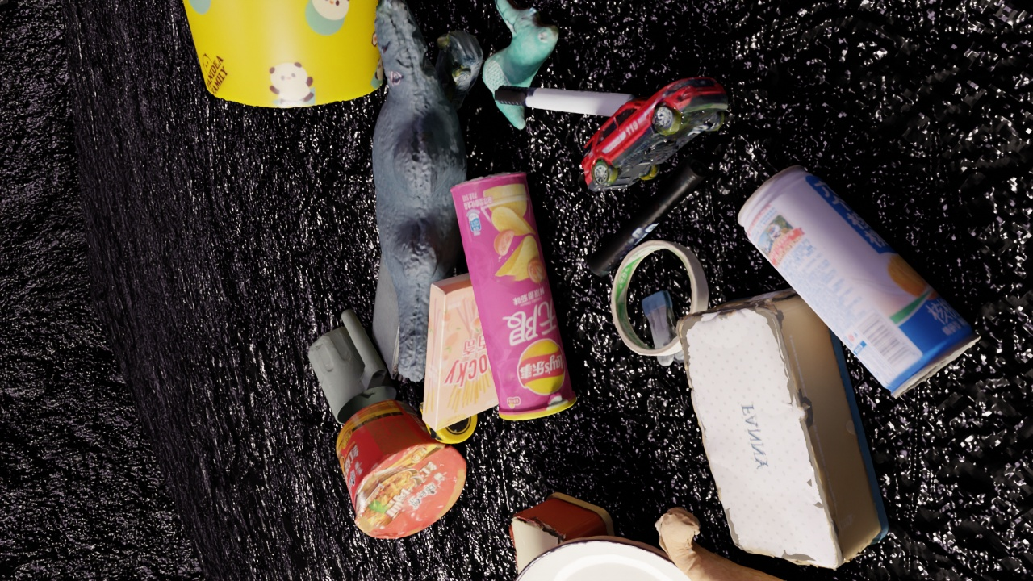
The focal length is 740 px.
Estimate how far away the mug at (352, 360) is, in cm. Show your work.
Edges: (343, 311), (387, 400)
Physical size parallel to the image plane ≈ 12.8 cm
Size in the image = √((387 - 343)² + (400 - 311)²) = 99 px
Distance = focal length · physical size / size in the image = 740 · 12.8 / 99 = 95.7 cm
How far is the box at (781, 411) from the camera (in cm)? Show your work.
Edges: (756, 295), (829, 569)
Physical size parallel to the image plane ≈ 18.2 cm
Size in the image = √((829 - 756)² + (569 - 295)²) = 284 px
Distance = focal length · physical size / size in the image = 740 · 18.2 / 284 = 47.4 cm
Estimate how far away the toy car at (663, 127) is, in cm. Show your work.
Edges: (585, 182), (721, 84)
Physical size parallel to the image plane ≈ 11.5 cm
Size in the image = √((721 - 585)² + (182 - 84)²) = 168 px
Distance = focal length · physical size / size in the image = 740 · 11.5 / 168 = 50.7 cm
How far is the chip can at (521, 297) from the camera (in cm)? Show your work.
Edges: (488, 176), (540, 417)
Physical size parallel to the image plane ≈ 21.9 cm
Size in the image = √((540 - 488)² + (417 - 176)²) = 247 px
Distance = focal length · physical size / size in the image = 740 · 21.9 / 247 = 65.6 cm
